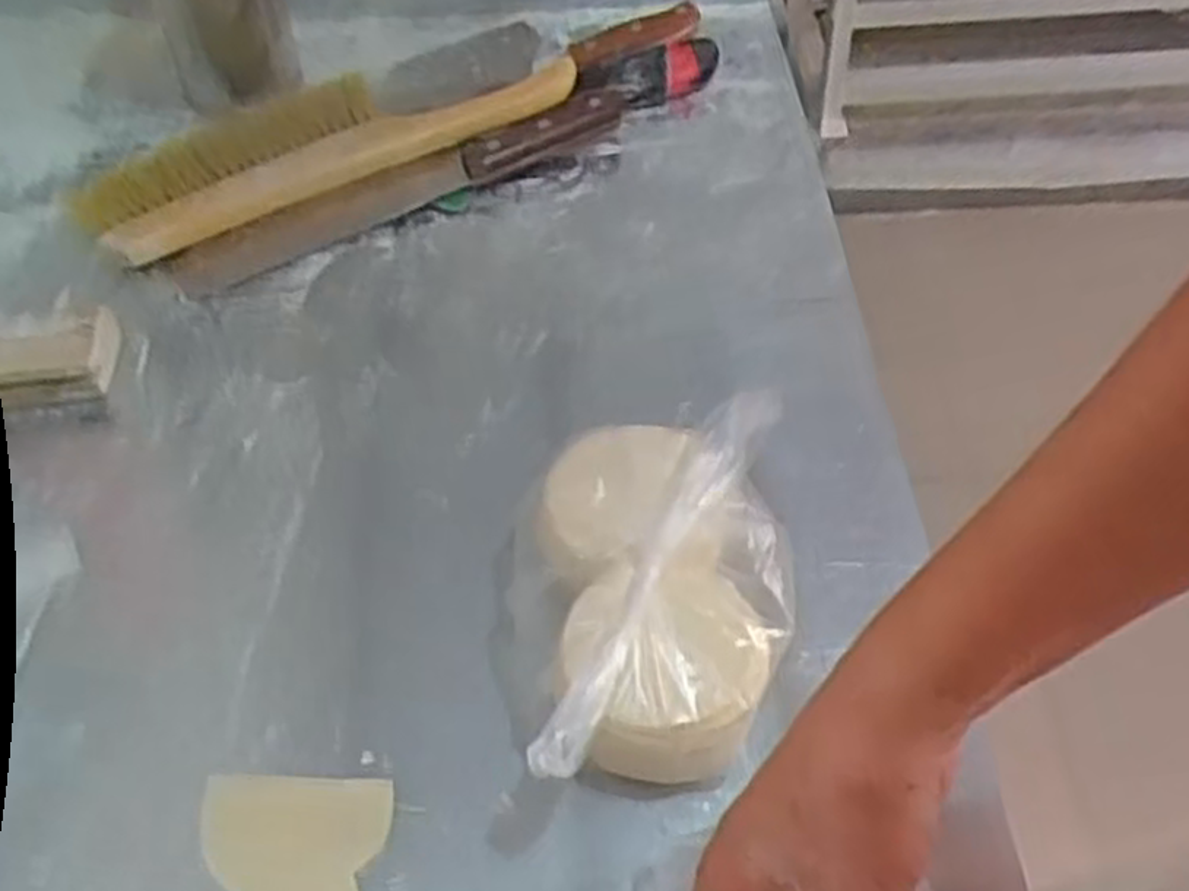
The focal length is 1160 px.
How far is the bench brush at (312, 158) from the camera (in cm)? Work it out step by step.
Edge pixels: (99, 239), (570, 55)
Physical span parallel to the image plane ≈ 34.3 cm
Span in the image = sqrt((570 - 99)^2 + (239 - 55)^2) = 506 px
Distance = focal length * physical span / span in the image = 1160 * 34.3 / 506 = 78.6 cm
